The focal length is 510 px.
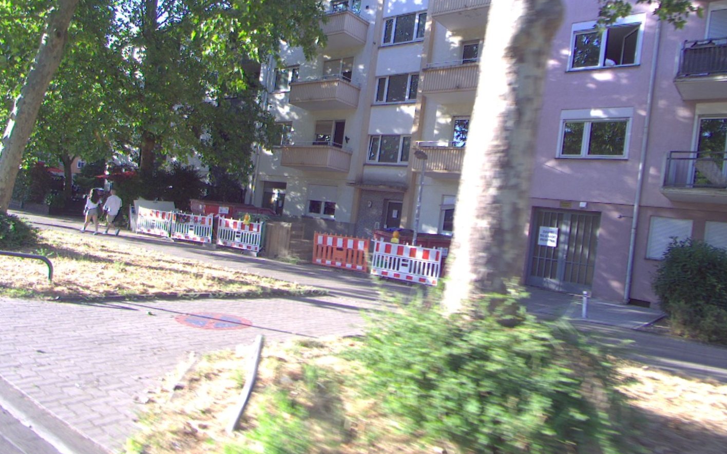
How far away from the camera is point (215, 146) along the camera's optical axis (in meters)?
23.4

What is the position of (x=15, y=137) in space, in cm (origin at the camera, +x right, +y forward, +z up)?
(-731, 1062, 180)

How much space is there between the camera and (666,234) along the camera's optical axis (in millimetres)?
14504

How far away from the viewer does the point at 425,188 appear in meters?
19.7

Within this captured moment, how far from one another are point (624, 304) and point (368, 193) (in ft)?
34.3

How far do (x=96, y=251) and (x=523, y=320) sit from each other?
10649mm

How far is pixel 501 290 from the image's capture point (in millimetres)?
3682

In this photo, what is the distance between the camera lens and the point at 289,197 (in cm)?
2462

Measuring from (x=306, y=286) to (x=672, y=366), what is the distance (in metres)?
6.67

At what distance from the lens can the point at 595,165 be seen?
15.7m

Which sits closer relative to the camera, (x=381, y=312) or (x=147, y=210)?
(x=381, y=312)

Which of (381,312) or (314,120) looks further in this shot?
(314,120)

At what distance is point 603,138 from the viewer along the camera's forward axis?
2006cm

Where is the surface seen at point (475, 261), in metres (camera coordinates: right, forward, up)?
(0.81, 3.68, -0.24)

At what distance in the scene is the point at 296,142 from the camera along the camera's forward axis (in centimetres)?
2450

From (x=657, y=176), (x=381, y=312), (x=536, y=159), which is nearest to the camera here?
(x=536, y=159)

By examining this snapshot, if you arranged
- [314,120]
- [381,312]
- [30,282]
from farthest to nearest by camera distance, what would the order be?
[314,120] → [381,312] → [30,282]

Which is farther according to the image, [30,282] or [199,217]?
[199,217]

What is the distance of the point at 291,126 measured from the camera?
2475 cm

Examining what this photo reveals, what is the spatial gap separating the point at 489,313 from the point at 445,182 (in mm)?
15806

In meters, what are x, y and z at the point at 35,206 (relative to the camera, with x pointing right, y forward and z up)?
(-17.69, 27.26, 1.05)

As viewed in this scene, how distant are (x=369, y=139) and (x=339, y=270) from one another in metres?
7.76

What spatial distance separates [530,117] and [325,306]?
20.2 ft
